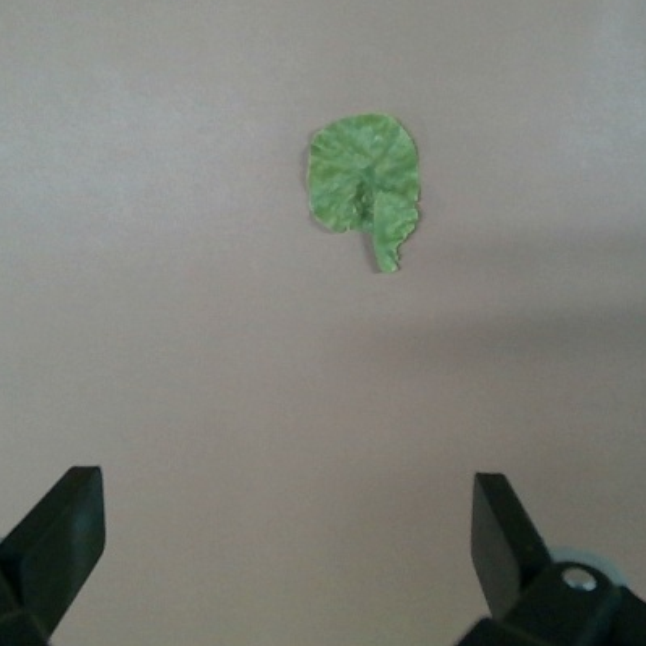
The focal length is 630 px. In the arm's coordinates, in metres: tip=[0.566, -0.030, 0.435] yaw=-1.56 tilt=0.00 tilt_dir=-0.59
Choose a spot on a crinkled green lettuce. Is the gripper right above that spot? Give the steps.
Crinkled green lettuce: pixel (365, 187)
Going straight down, the gripper lands at: (317, 292)
Offset right in the image ≈ 0.047 m
Offset up in the image ≈ 0.099 m
Image right, in the arm's axes = (cos(yaw), sin(yaw)) = (cos(-1.56), sin(-1.56)) = (0.011, -1.000)
Image up, in the arm's axes = (-sin(yaw), cos(yaw)) = (1.000, 0.011)
Move = offset right × image right + offset up × image up = 0.047 × (0.011, -1.000) + 0.099 × (1.000, 0.011) = (0.100, -0.046) m
New position = tip + move = (0.566, -0.030) + (0.100, -0.046) = (0.666, -0.076) m
Length of the move = √(0.100² + (-0.046)²) = 0.110 m
Lined up (within 0.02 m)? 0.110 ≥ 0.02, so no
